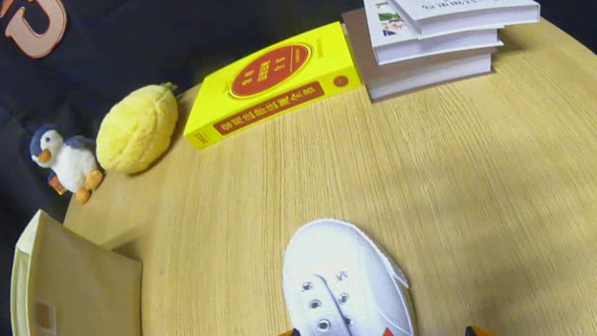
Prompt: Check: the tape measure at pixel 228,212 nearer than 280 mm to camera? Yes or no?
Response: I can't find the tape measure in this picture.

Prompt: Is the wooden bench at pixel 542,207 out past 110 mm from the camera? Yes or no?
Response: Yes

